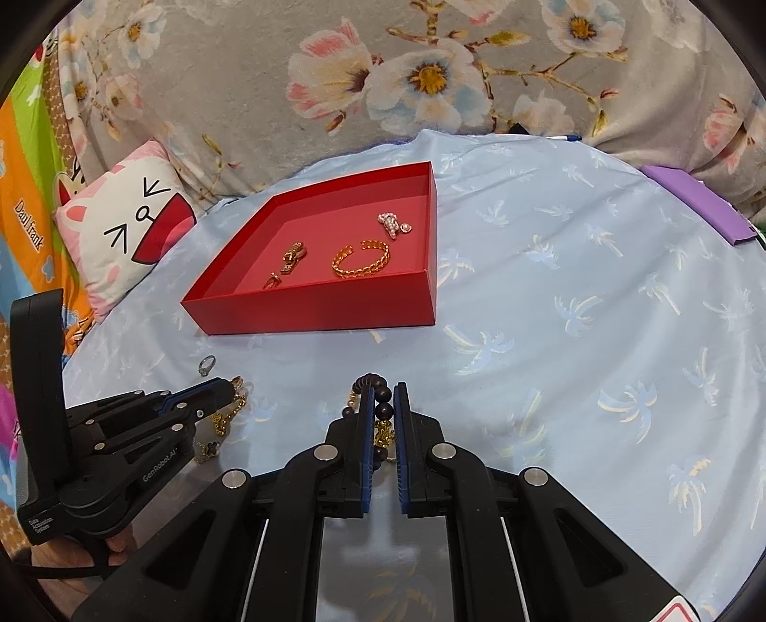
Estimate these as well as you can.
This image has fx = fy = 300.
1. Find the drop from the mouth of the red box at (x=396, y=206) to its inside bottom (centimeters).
About 4.7 cm.
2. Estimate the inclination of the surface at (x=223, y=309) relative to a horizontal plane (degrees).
About 90°.
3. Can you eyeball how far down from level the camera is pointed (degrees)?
About 42°.
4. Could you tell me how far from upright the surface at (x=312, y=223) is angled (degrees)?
About 87°.
